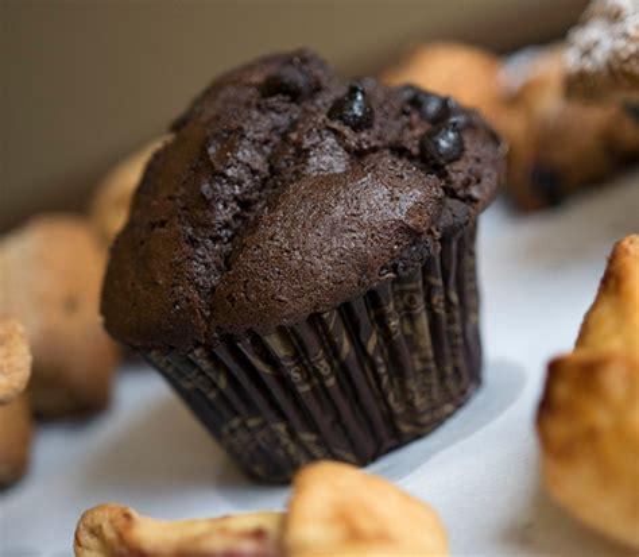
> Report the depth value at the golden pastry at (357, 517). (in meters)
0.22m
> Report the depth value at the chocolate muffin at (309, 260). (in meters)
0.25m
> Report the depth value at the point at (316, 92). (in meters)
0.28m
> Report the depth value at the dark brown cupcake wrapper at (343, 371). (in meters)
0.27m
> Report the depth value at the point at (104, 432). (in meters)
0.34m
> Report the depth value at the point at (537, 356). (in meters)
0.30m
